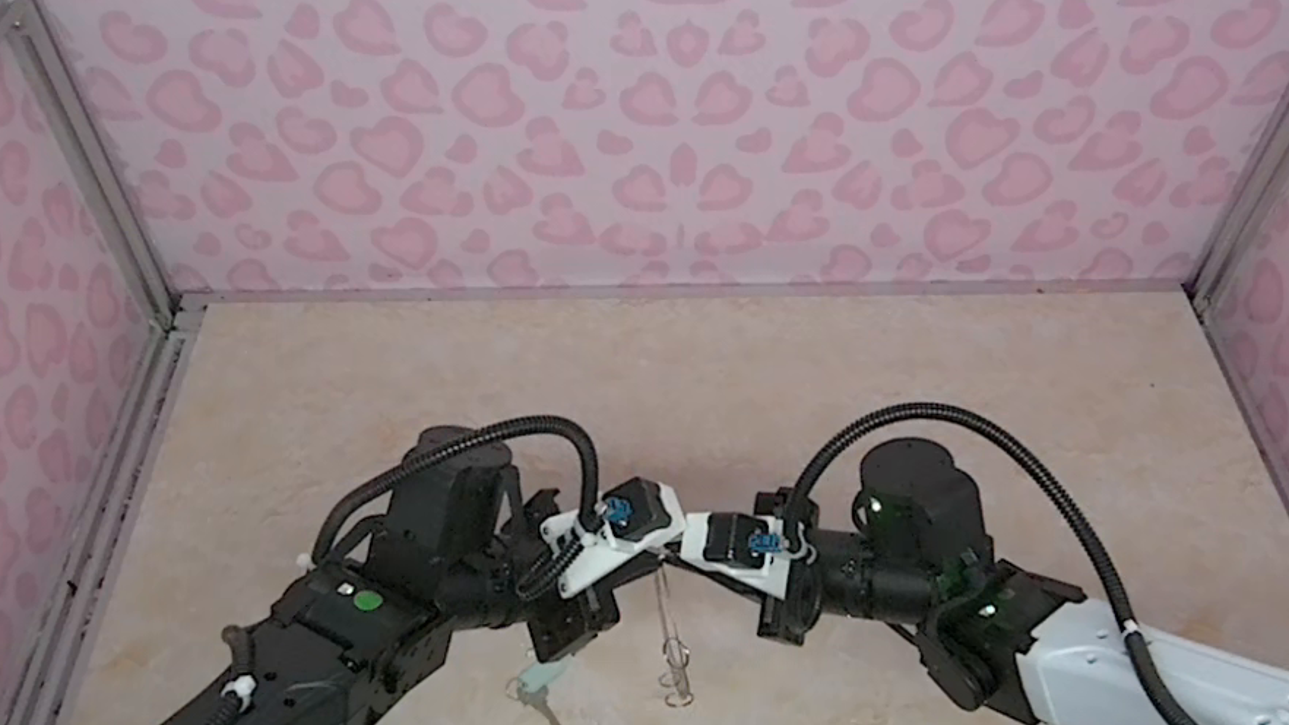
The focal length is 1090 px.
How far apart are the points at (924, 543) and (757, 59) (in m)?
0.568
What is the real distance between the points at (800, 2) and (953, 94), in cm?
18.9
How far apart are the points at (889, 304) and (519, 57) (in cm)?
49.2
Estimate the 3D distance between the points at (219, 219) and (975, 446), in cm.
87.8
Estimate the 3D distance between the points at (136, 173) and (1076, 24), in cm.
94.6
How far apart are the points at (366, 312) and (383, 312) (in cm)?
2.0
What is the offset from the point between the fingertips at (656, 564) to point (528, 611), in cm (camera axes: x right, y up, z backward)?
-8.4, -1.4, 9.4
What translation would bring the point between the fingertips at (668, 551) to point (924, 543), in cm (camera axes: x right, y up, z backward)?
14.9, 2.6, 13.9
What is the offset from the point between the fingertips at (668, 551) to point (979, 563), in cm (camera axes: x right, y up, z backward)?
18.7, 1.2, 12.5
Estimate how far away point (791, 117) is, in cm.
110.1
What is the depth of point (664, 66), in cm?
105.6
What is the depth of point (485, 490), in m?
0.636
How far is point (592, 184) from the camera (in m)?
1.158
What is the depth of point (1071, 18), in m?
1.017
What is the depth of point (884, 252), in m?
1.240
